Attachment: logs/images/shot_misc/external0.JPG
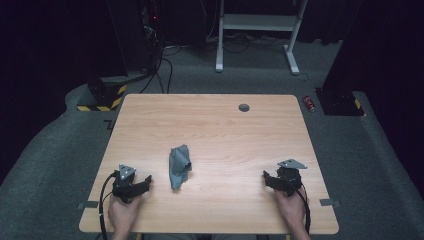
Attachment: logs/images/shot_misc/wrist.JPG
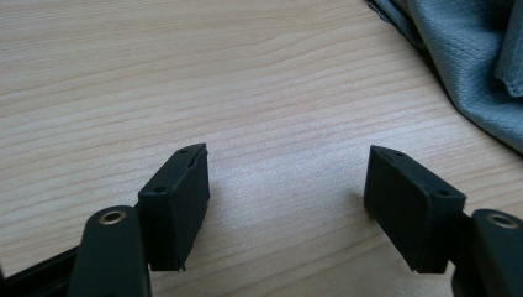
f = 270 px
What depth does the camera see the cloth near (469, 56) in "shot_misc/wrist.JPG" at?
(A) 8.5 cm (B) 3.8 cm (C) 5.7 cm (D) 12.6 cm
(D)
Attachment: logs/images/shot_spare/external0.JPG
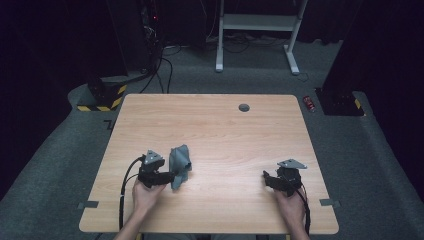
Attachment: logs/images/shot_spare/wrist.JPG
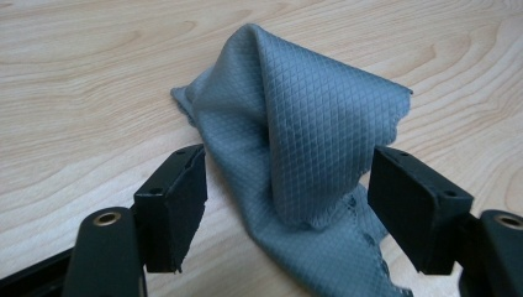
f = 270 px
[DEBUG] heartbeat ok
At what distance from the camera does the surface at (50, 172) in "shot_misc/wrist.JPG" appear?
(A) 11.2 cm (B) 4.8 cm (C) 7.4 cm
(A)
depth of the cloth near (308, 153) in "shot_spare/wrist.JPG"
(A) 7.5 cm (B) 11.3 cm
(B)
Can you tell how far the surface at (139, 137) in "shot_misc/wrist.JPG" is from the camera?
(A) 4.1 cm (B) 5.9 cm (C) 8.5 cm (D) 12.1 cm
(D)
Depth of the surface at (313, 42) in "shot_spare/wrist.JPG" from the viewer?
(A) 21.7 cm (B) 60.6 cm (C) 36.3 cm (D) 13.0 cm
(A)
